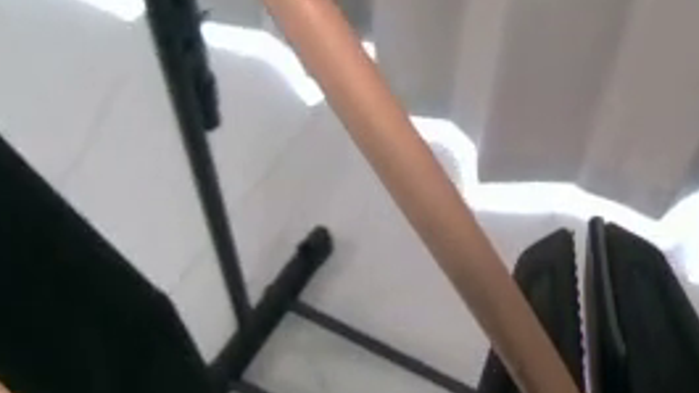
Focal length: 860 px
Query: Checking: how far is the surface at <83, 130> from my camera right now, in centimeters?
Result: roughly 146.0 centimeters
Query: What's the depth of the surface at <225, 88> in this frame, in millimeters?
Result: roughly 1490 millimeters
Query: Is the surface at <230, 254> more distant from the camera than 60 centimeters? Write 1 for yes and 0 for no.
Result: 1
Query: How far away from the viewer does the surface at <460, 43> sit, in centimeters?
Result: roughly 118.2 centimeters
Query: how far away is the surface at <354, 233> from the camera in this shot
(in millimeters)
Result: roughly 1355 millimeters
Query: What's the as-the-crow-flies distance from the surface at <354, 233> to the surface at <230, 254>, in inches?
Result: roughly 14.0 inches
